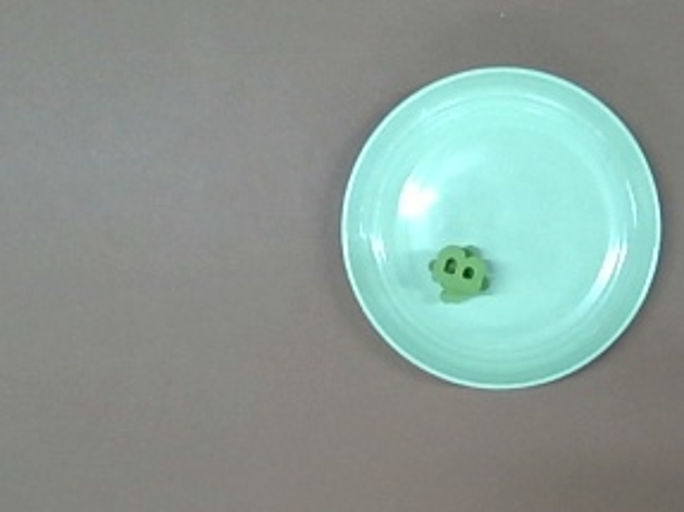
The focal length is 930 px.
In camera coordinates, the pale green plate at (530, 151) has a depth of 59.3 cm.
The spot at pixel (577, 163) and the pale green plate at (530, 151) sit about 3.1 cm from each other.
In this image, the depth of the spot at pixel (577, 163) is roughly 58.8 cm.
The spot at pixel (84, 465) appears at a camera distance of 64.6 cm.
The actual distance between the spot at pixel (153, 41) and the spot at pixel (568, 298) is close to 31.3 cm.
